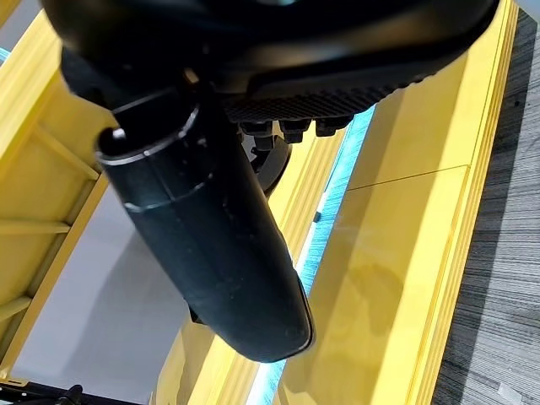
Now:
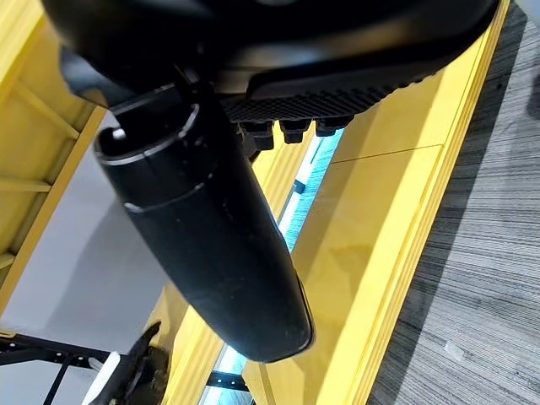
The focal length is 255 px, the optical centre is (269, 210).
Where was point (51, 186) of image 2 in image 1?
[70, 226]
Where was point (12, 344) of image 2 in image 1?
[23, 394]
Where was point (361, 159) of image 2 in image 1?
[379, 184]
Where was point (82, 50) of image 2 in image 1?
on the gripper
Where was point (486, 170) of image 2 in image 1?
[517, 189]
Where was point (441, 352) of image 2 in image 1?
[495, 396]
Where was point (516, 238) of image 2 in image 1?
out of view
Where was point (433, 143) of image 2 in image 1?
[457, 164]
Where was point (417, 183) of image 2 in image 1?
[446, 206]
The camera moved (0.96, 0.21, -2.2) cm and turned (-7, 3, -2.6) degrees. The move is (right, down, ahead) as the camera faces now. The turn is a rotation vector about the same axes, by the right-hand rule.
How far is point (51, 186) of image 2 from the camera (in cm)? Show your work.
Same point in image 1: (70, 226)
Lens distortion: small
Corrected for the turn = (70, 226) rotated by (7, -3, 2.6) degrees = (47, 185)
Parallax in x = 47 - 51 = -4 px, too small to triangulate
Depth ≈ 68.0 cm
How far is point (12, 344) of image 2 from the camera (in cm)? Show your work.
Same point in image 1: (23, 394)
Lens distortion: too large to triangulate
Depth ≈ 64.3 cm
